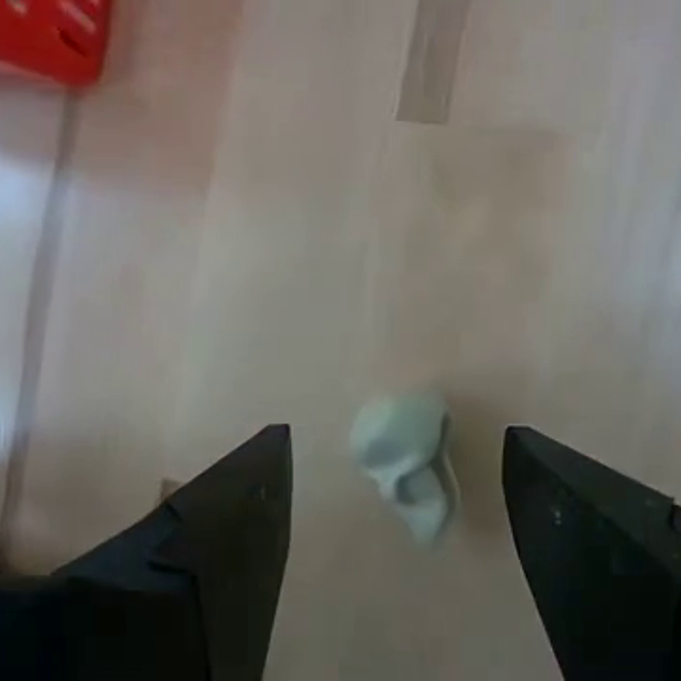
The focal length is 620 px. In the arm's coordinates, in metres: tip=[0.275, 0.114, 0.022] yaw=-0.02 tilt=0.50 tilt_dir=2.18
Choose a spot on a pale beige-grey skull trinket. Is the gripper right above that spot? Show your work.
Pale beige-grey skull trinket: at (403, 468)
Going straight down, the gripper lands at: (426, 439)
Error right in the image ≈ -0.005 m
Error up in the image ≈ -0.007 m
Image right, in the arm's axes = (cos(yaw), sin(yaw)) = (cos(-0.02), sin(-0.02)) = (1.000, -0.020)
Image up, in the arm's axes = (-sin(yaw), cos(yaw)) = (0.020, 1.000)
Move = error right × image right + error up × image up = -0.005 × (1.000, -0.020) + (-0.007) × (0.020, 1.000) = (-0.005, -0.007) m
Target = tip + move = (0.275, 0.114) + (-0.005, -0.007) = (0.270, 0.107) m
Distance to move = √((-0.005)² + (-0.007)²) = 0.009 m
Lined up (within 0.02 m)? 0.009 < 0.02, so yes
